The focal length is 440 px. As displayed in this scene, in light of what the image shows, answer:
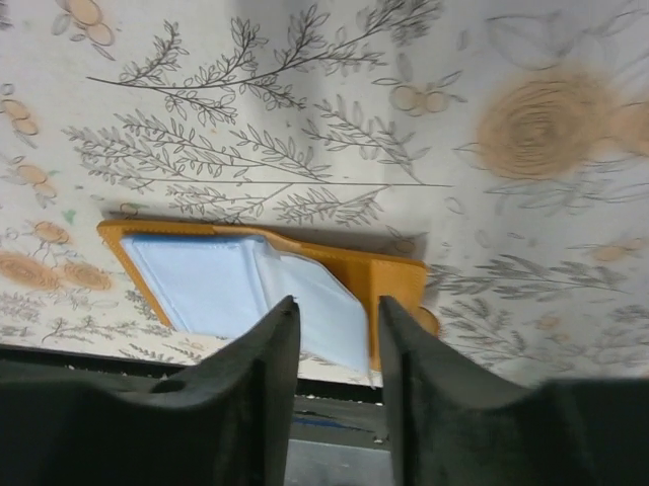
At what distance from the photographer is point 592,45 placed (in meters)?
0.124

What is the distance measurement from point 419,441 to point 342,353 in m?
0.163

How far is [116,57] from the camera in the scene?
15.1 cm

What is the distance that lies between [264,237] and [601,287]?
165 millimetres

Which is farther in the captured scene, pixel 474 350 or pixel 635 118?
pixel 474 350

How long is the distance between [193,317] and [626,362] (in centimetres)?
26.5

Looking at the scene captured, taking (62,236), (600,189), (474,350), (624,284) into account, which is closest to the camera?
(600,189)

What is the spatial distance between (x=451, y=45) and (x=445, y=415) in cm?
11.2

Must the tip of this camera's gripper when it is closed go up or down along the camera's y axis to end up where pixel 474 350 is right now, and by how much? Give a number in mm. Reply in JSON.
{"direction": "down", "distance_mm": 48}

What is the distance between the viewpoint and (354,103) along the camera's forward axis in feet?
0.495

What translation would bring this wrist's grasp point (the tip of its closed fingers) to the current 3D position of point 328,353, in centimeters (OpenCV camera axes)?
(-0.3, 4.3, 10.1)

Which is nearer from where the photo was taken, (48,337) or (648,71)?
(648,71)

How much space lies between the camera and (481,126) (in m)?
0.150

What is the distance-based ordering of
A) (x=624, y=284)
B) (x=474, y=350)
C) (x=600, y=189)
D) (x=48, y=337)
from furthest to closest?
1. (x=48, y=337)
2. (x=474, y=350)
3. (x=624, y=284)
4. (x=600, y=189)

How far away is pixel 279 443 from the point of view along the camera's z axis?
0.370 feet

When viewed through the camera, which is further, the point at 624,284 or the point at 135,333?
the point at 135,333

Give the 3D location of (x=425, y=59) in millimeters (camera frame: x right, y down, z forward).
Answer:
(31, -57, 135)

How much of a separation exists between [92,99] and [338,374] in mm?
240

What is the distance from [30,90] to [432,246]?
0.174 metres

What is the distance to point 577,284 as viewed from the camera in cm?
20.8

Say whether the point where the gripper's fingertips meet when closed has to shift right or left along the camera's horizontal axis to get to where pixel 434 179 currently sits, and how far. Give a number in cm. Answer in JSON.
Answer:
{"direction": "right", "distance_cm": 3.9}

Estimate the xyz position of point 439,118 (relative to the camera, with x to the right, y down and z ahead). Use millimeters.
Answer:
(40, -43, 151)

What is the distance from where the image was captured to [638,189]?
160 mm

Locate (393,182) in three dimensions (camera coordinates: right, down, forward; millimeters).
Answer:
(28, -24, 176)

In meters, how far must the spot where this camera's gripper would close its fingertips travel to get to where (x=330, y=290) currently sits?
0.049

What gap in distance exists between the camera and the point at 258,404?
8.6cm

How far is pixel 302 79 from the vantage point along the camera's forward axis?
0.147 meters
